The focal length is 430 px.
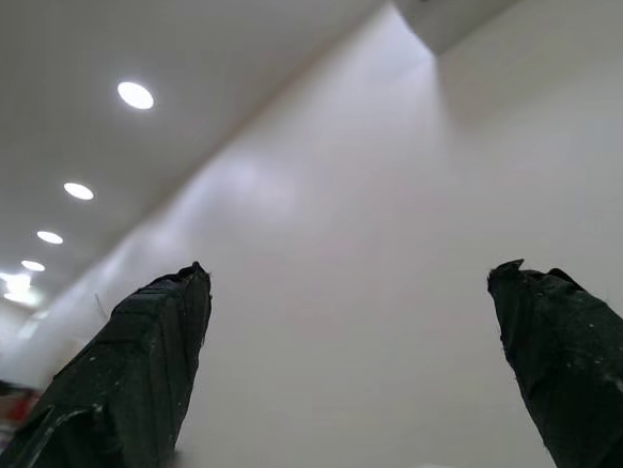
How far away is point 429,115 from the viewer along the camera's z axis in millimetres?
817

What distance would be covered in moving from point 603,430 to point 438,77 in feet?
2.943

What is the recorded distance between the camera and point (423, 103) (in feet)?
2.786

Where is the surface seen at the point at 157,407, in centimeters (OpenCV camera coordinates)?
(-2.6, 2.9, 7.2)

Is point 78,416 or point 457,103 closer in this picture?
point 78,416

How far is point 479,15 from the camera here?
0.868m

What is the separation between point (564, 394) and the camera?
7.4 centimetres

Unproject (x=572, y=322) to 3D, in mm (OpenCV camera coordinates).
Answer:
(46, 16, 76)

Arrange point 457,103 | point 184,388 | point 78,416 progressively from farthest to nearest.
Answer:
point 457,103 > point 184,388 > point 78,416

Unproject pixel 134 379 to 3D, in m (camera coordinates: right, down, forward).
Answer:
(-0.027, 0.022, 0.066)

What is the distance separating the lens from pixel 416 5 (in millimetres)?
871

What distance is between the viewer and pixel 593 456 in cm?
6.7

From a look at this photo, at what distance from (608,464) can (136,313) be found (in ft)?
0.260

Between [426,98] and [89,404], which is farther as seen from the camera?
[426,98]

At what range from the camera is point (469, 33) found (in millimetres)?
883

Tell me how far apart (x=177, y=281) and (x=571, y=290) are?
8.1 centimetres

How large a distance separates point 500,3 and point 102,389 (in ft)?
3.315

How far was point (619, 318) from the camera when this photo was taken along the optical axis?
7.7 cm

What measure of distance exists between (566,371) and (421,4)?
0.949 meters

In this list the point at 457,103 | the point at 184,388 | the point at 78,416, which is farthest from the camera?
the point at 457,103

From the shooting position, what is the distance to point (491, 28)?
84.3 centimetres

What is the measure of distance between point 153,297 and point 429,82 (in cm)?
89.9
